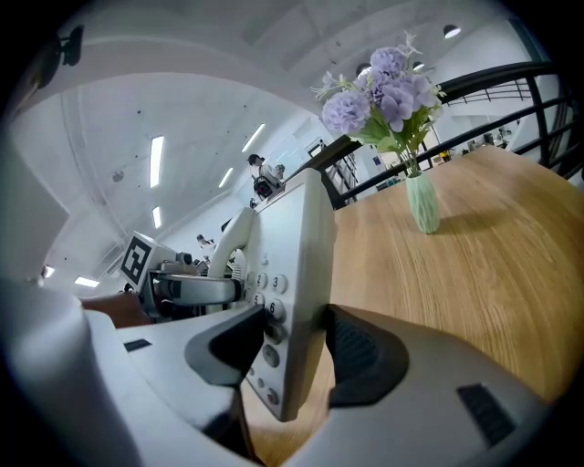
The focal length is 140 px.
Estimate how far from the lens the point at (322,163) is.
580 millimetres.
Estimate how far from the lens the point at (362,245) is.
345 millimetres.
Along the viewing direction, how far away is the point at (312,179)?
105 millimetres.
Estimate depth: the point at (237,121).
3342 millimetres.
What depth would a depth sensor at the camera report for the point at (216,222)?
5353 millimetres.
